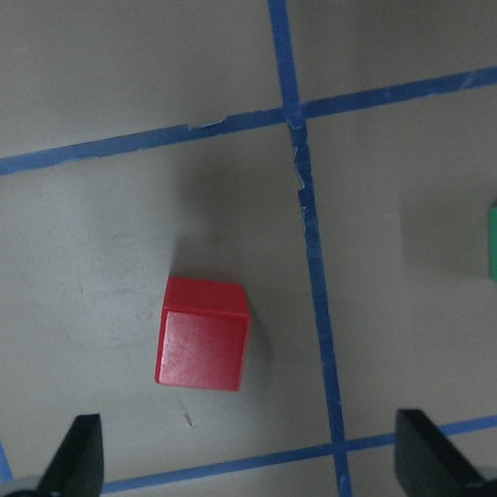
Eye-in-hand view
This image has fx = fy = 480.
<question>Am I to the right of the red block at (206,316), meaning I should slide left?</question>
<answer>yes</answer>
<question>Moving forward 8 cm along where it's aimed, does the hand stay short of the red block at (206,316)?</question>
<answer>yes</answer>
